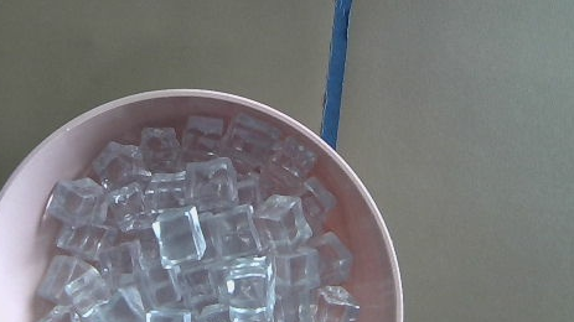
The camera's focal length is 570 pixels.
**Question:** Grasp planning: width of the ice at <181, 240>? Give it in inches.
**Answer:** 0.9 inches

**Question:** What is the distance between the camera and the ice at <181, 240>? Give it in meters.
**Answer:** 0.290 meters

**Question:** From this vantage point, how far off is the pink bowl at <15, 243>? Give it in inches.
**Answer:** 11.7 inches

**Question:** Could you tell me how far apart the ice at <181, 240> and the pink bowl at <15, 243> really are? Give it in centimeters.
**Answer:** 8.7 centimeters

